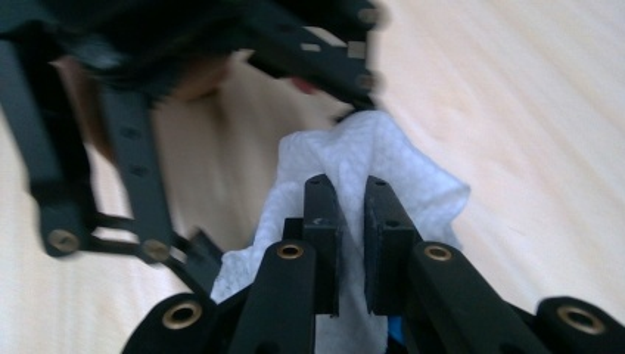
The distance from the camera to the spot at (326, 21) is 11 cm.
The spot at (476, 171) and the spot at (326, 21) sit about 10 cm from each other.
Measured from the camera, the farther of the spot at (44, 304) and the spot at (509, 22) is the spot at (509, 22).
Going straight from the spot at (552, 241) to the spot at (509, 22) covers 14 cm.
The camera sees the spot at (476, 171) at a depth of 15 cm.
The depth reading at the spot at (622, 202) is 14 cm.
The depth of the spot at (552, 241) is 14 cm.
